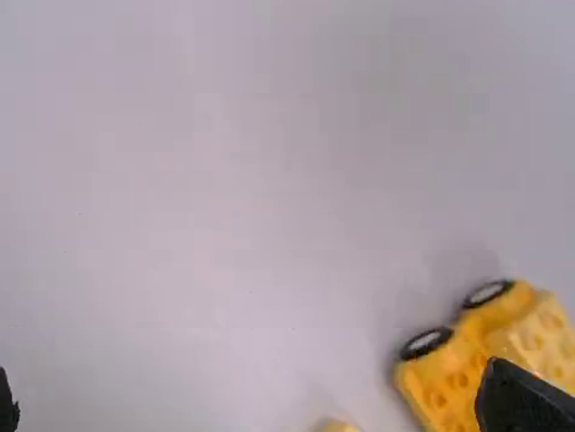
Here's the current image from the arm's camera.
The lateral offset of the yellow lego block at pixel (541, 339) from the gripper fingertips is 14.0 cm to the right.
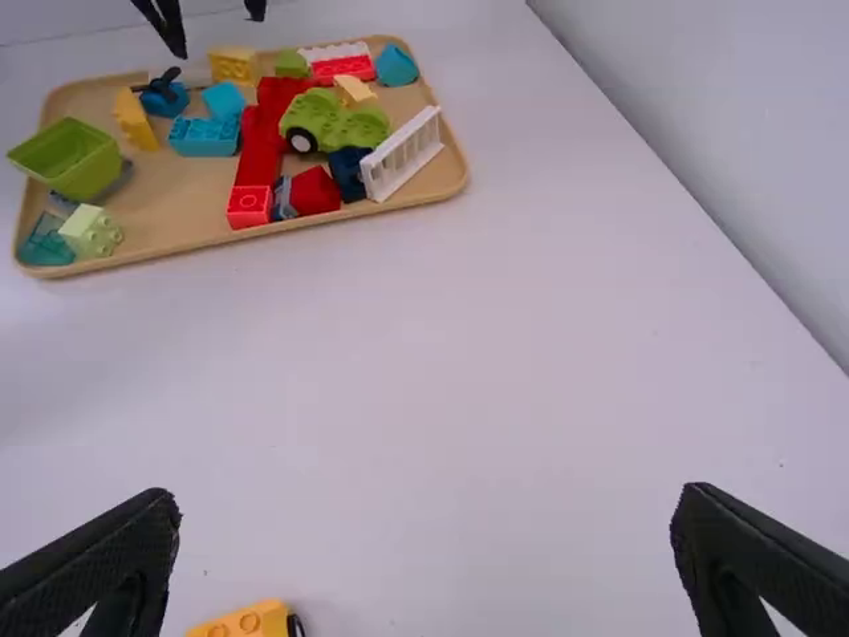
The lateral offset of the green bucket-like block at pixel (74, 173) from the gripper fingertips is 28.0 cm to the left.
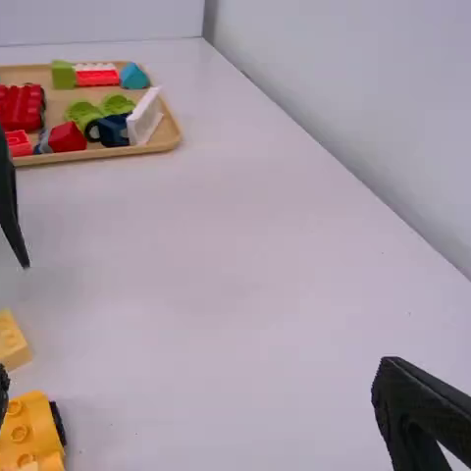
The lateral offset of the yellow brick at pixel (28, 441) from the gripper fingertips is 9.1 cm to the left.
